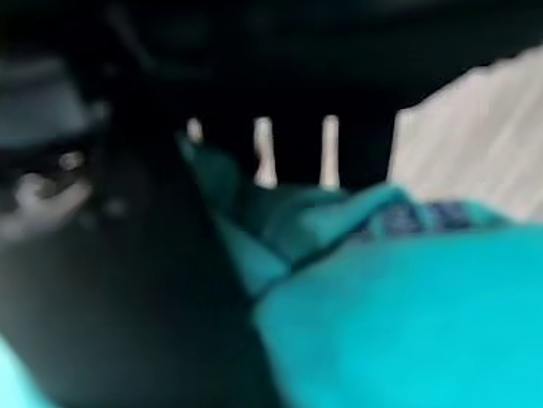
Q1. distance from camera to the spot at (402, 97) in centimeters? Return JSON.
A1. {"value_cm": 8.0}

Q2. I'd like the distance from the camera to the spot at (529, 24). (in centimeters) Return JSON.
A2. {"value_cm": 6.3}

Q3. Where along the depth axis is the spot at (430, 89), counting from the camera in centimeters? Return JSON.
A3. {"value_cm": 7.6}

